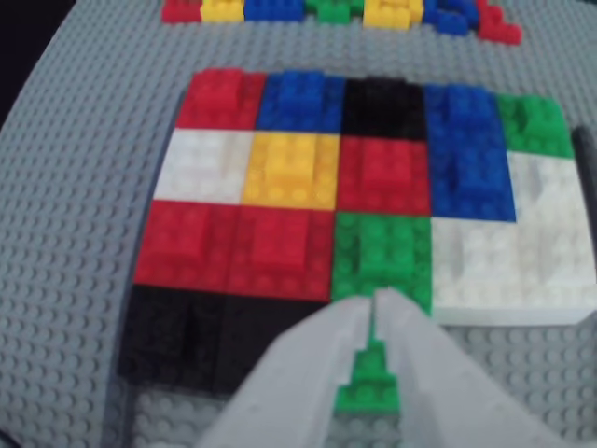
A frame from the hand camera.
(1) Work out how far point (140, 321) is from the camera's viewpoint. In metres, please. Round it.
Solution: ~0.16m
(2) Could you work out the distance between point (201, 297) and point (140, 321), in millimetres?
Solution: ~32mm
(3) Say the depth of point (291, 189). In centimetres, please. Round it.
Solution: ~18cm
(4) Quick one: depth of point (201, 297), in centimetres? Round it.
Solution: ~16cm
